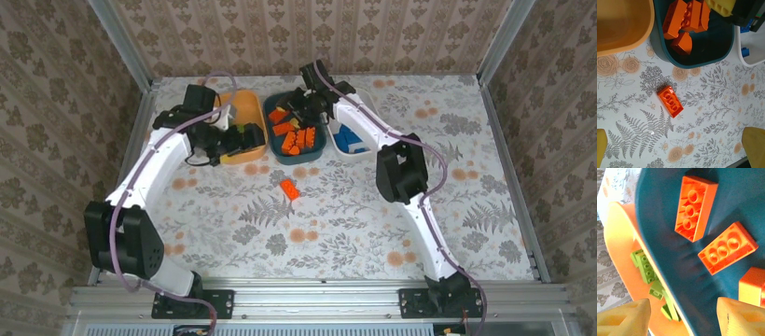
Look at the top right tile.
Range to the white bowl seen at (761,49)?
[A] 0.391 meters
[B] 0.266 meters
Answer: A
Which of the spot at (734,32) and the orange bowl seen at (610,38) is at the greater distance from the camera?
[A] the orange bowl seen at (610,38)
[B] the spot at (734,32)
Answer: B
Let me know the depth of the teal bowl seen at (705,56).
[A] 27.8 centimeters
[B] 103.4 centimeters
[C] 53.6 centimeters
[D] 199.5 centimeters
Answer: A
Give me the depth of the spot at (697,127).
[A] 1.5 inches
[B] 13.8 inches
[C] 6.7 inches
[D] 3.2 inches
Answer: B
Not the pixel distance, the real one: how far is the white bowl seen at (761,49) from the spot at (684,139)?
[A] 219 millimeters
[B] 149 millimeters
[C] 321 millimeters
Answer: C
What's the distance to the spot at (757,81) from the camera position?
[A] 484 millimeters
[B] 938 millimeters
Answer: A
